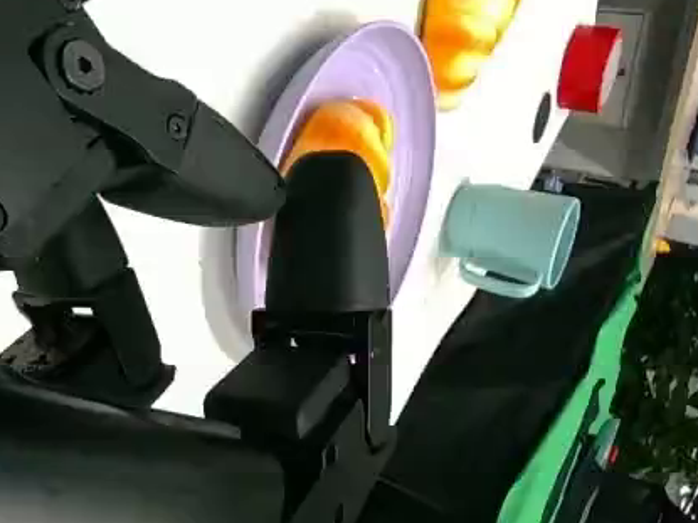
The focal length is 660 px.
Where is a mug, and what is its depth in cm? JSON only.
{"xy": [507, 237], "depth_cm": 53.7}
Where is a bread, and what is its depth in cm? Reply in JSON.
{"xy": [468, 2], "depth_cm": 39.6}
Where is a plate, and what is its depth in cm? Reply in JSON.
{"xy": [402, 74], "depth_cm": 37.9}
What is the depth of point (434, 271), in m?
0.570
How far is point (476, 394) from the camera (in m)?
0.973
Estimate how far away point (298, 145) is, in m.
0.319
